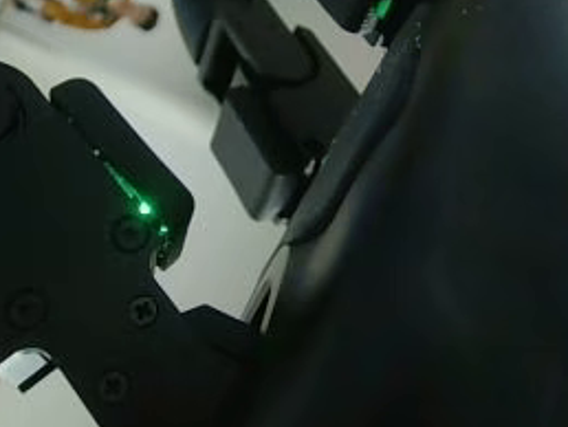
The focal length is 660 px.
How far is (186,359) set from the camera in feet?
0.234

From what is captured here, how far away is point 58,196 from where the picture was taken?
0.074 m

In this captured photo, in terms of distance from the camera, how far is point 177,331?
7.2 centimetres

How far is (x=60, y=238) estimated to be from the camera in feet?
0.240

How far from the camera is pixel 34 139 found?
76mm

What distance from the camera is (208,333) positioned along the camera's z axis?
7.2cm

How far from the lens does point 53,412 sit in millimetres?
3635
